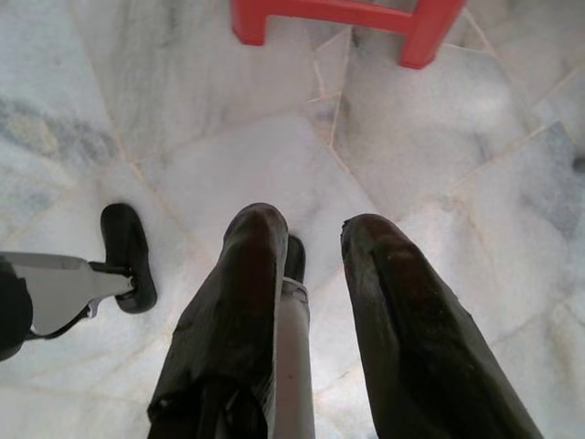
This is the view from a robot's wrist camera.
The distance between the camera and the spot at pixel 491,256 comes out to 24.5 in.
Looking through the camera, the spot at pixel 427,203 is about 24.3 in away.
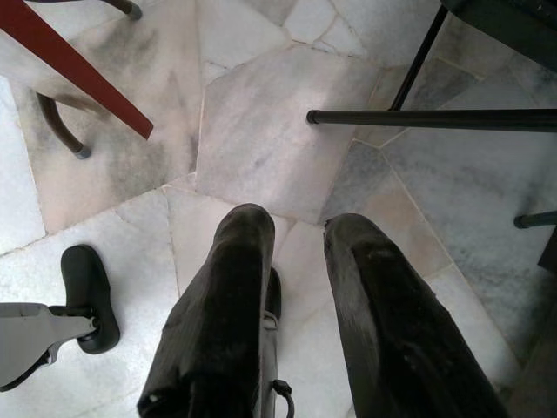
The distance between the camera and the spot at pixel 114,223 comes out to 25.0 in.
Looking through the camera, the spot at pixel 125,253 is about 25.0 in away.
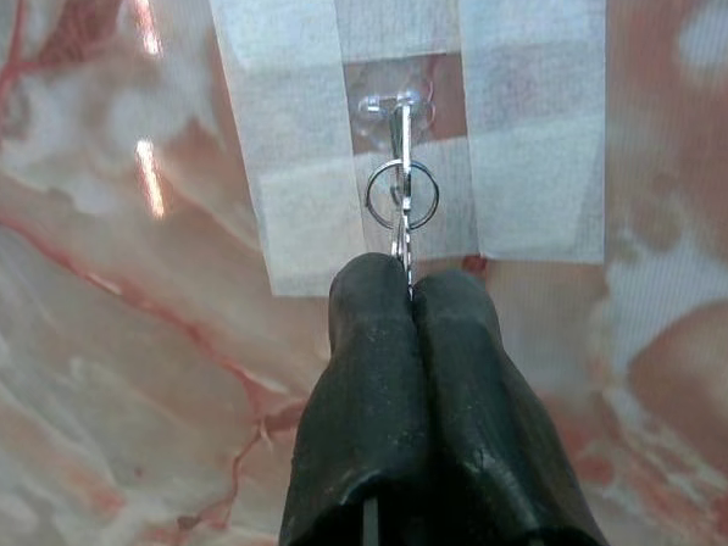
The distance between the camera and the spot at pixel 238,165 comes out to 5.8 in.
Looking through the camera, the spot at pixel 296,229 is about 6.0 in away.
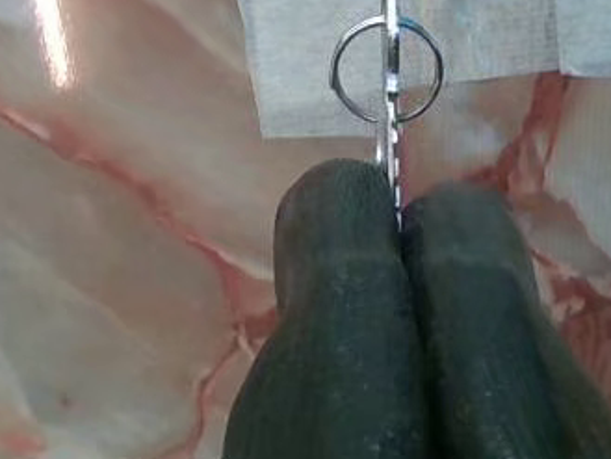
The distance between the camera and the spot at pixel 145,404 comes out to 9.2 in.
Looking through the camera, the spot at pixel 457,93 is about 6.2 in away.
